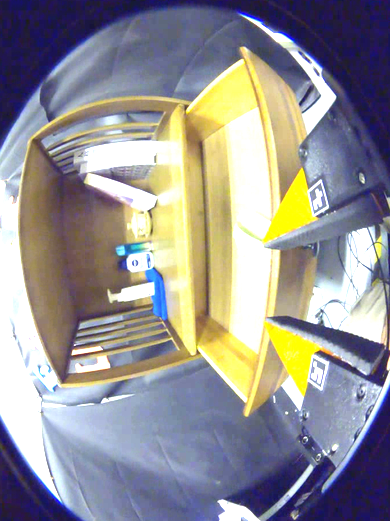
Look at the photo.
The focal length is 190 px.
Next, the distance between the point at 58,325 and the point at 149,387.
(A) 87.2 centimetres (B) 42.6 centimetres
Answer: A
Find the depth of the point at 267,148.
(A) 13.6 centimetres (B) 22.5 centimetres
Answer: A
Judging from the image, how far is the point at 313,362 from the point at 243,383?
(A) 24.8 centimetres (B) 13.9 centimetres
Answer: A
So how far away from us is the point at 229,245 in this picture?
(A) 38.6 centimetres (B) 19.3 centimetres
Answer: A
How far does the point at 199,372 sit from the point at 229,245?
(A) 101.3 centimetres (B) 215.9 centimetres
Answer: A
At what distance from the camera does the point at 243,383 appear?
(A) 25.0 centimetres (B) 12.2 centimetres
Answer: A
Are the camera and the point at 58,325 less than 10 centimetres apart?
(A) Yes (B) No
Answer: B
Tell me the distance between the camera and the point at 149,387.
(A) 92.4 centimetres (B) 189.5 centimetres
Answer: A
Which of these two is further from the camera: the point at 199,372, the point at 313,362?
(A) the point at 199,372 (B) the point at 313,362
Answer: A
